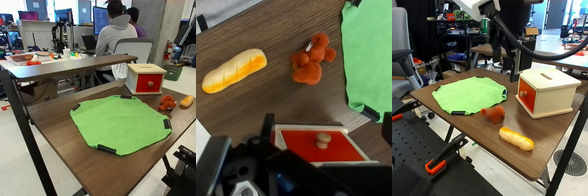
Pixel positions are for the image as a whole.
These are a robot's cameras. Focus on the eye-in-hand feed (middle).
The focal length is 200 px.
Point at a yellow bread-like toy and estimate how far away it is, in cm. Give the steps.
Location: (235, 71)
Edge pixels: (202, 88), (263, 53)
Span in the image = √((263 - 202)² + (88 - 53)²) = 70 px
Physical span ≈ 10.1 cm
Distance = focal length × physical span / span in the image = 200 × 10.1 / 70 = 28.9 cm
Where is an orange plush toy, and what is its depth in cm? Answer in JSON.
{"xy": [309, 64], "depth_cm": 29.6}
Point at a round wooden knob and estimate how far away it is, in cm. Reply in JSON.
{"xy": [323, 140], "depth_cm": 31.0}
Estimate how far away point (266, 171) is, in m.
0.099
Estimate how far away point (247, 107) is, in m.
0.334
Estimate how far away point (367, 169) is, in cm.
9.3
